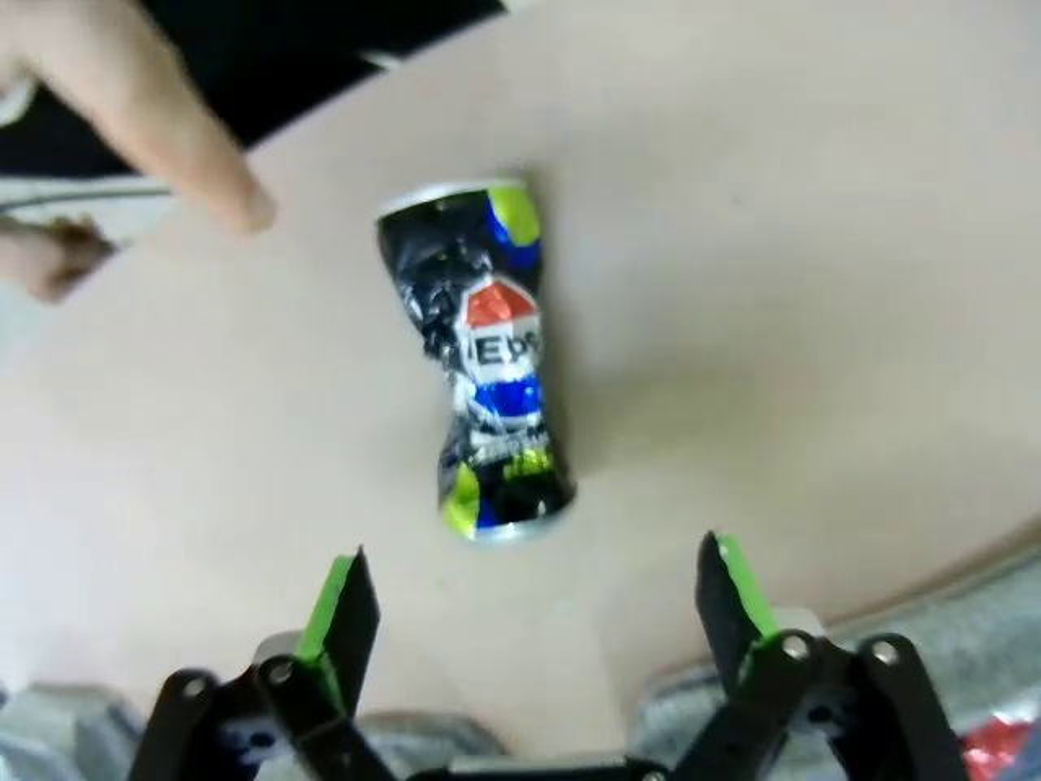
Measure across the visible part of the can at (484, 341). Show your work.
Real size ~ 10.8 cm
Endpoints: (448, 186), (528, 530)
Size in the image = sqrt((528 - 448)**2 + (530 - 186)**2) = 353 px
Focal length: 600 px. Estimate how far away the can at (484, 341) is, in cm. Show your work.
Depth = focal length * real size / size in the image = 600 * 10.8 / 353 = 18.4 cm
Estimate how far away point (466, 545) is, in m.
0.250
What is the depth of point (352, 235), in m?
0.226
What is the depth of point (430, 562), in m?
0.257
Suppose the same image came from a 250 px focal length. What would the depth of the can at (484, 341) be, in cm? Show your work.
Depth = focal length * real size / size in the image = 250 * 10.8 / 353 = 7.6 cm
